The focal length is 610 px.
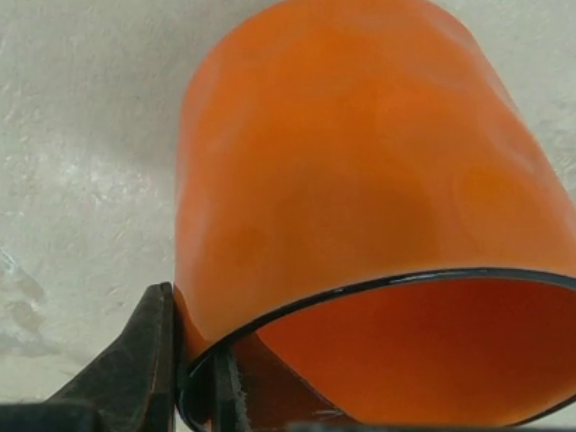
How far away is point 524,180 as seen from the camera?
11.9 centimetres

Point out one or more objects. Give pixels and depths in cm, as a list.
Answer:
- orange mug (361, 163): 11.4 cm

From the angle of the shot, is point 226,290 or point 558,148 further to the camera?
point 558,148

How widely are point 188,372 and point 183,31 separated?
11.6 centimetres

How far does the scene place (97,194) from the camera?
192 millimetres

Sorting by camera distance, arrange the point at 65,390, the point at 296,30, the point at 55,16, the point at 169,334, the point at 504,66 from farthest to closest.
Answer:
the point at 504,66 → the point at 55,16 → the point at 296,30 → the point at 169,334 → the point at 65,390

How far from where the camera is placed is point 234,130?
0.131m

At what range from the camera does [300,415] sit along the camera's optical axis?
7.7cm

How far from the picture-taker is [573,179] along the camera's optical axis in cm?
22.5

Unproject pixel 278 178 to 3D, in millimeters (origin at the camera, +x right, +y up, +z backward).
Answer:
(-2, 7, -117)

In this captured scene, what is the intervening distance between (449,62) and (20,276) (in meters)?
0.150

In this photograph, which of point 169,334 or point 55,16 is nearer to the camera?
point 169,334

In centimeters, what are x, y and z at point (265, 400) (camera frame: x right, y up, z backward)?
(-0.3, -2.4, -8.1)

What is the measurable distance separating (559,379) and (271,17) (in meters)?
0.107

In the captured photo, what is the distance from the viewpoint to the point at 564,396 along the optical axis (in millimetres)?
144

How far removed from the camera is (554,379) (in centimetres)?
14.6

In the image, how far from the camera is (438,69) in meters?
0.135
